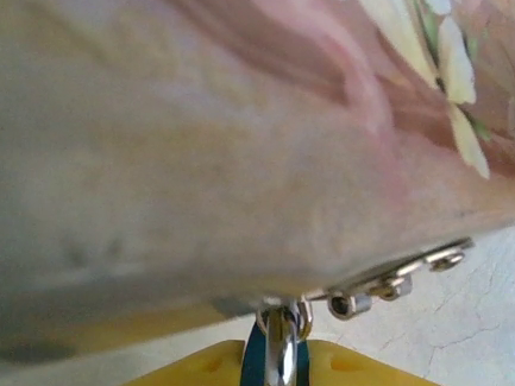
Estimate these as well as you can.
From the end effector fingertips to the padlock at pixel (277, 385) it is 0.027 m.
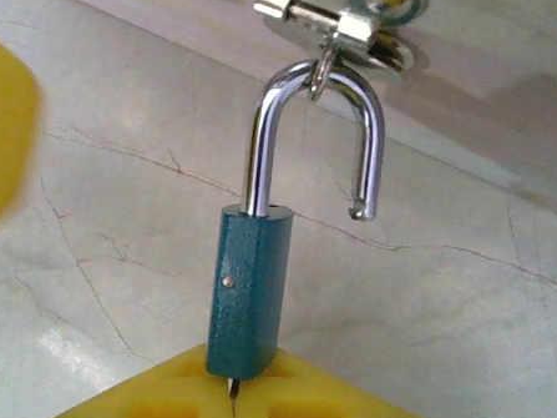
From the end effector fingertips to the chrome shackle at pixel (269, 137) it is 0.048 m.
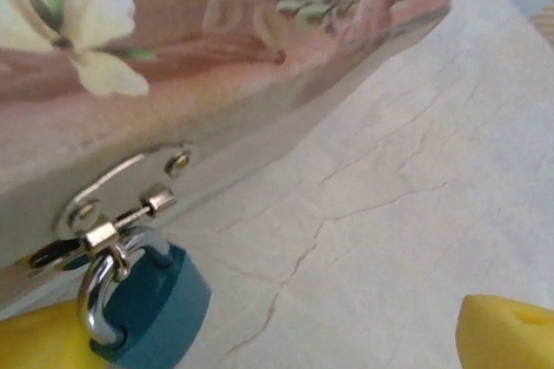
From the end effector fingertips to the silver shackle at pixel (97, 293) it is 0.037 m.
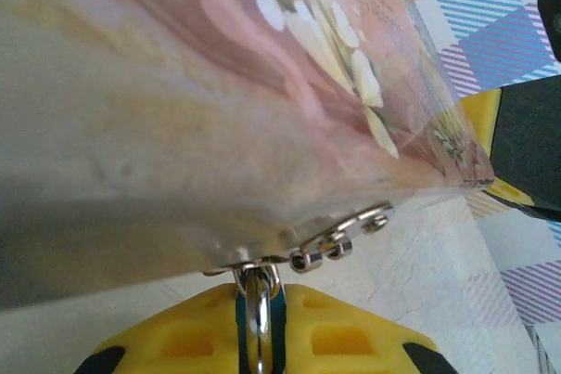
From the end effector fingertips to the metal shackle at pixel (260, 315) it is 0.024 m.
